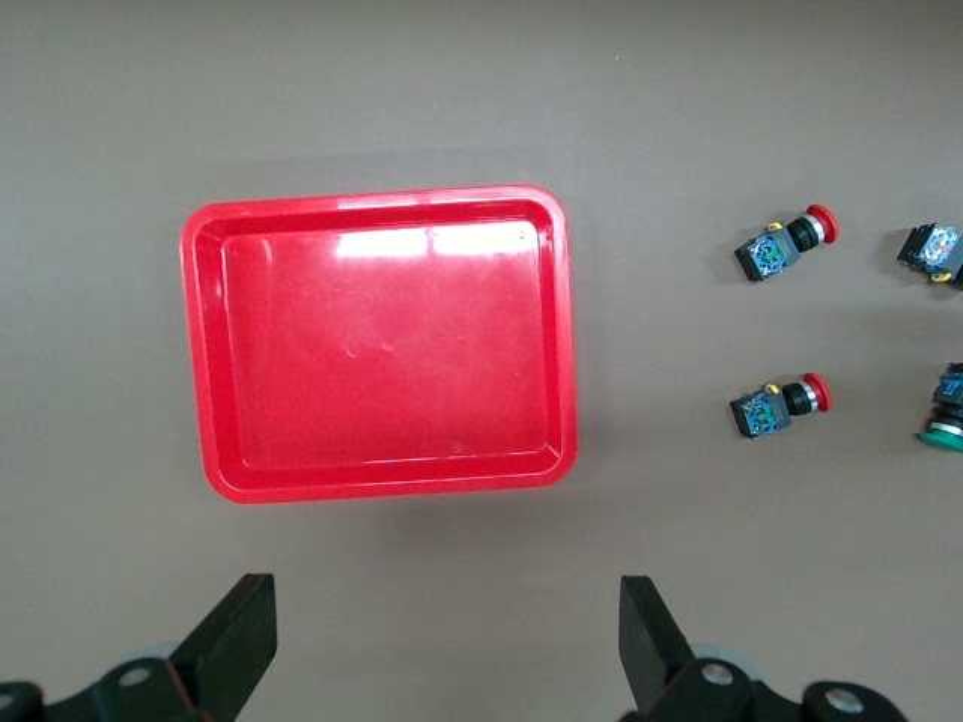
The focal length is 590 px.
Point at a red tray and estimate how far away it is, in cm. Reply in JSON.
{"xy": [212, 363], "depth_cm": 51.6}
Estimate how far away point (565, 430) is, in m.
0.52
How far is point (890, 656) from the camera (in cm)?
57.6
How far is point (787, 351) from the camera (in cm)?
54.4
